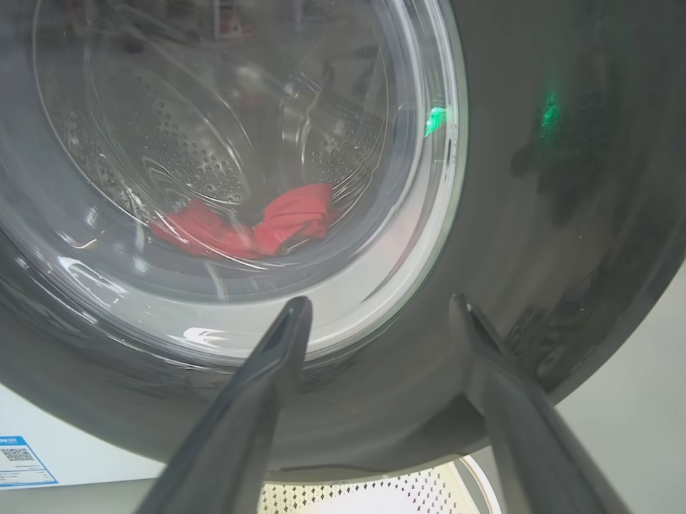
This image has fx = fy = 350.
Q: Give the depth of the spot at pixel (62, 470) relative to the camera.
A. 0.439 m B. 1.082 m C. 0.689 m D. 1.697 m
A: A.
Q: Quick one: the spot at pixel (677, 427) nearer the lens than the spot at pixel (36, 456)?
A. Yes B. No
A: B.
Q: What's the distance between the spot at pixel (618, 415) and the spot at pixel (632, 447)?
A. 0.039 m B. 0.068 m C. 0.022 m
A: B.
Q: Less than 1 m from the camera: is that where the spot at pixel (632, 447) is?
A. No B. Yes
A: B.
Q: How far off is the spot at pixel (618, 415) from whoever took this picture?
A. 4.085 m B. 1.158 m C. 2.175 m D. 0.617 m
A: D.
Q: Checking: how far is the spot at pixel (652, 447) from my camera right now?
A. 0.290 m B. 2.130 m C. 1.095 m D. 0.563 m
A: D.
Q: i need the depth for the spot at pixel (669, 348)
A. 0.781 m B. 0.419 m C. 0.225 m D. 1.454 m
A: A.
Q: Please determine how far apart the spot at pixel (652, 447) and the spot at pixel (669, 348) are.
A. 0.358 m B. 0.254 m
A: A.
